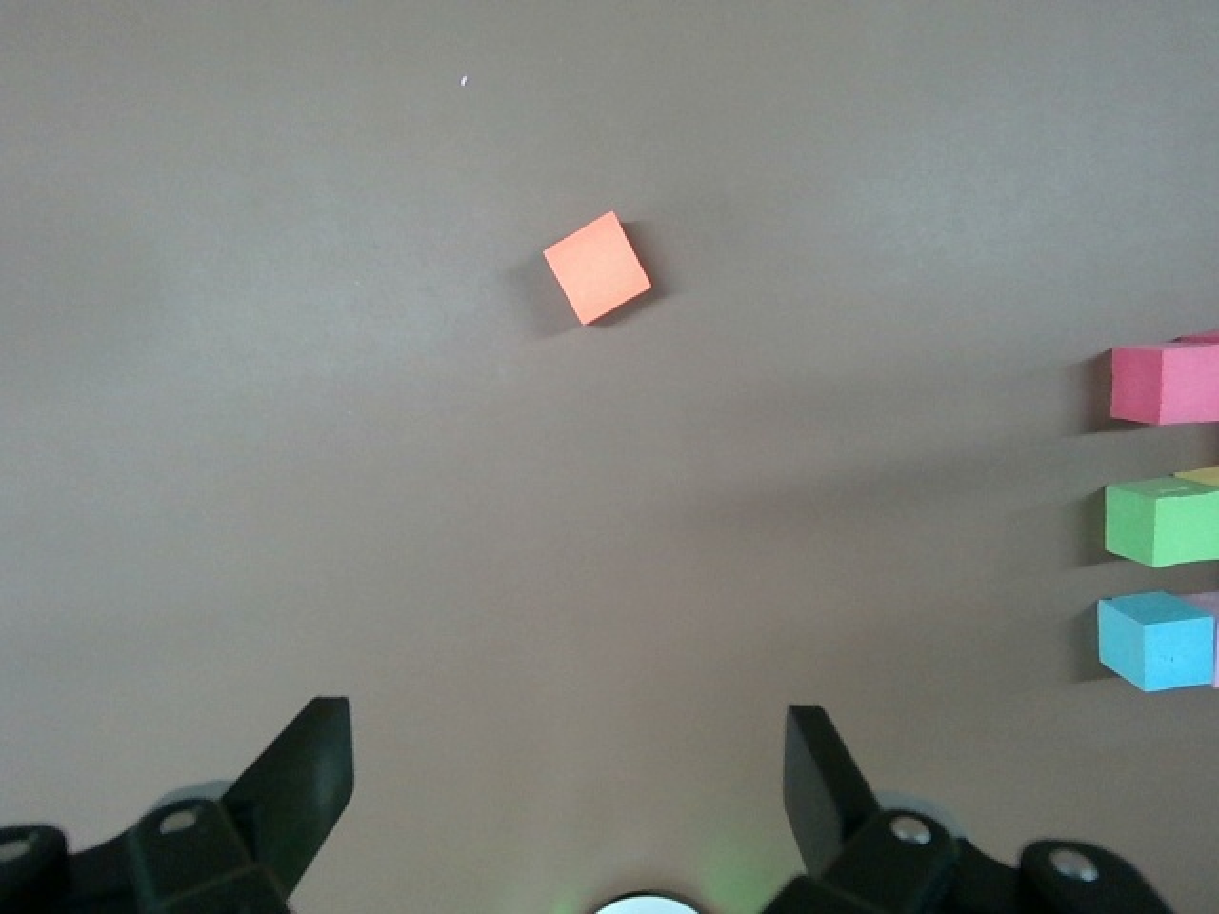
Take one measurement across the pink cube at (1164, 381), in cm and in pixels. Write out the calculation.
Real size ≈ 6.2 cm
Edge pixels: (1164, 343), (1164, 423)
Apparent size = 423 − 343 = 80 px
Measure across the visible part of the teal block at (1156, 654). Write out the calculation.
Real size ≈ 8.5 cm
Edge pixels: (1156, 593), (1156, 690)
Apparent size = 690 − 593 = 97 px
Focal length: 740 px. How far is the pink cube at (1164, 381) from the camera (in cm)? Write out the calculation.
Distance = focal length × real size ÷ apparent size = 740 × 6.2 ÷ 80 = 57.4 cm
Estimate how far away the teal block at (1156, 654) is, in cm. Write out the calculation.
Distance = focal length × real size ÷ apparent size = 740 × 8.5 ÷ 97 = 64.8 cm
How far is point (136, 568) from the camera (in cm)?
64.3
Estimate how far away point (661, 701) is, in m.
0.673
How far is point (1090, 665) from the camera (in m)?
0.674
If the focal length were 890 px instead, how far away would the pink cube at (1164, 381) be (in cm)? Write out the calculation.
Distance = focal length × real size ÷ apparent size = 890 × 6.2 ÷ 80 = 69.0 cm
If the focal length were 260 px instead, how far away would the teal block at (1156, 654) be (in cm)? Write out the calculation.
Distance = focal length × real size ÷ apparent size = 260 × 8.5 ÷ 97 = 22.8 cm
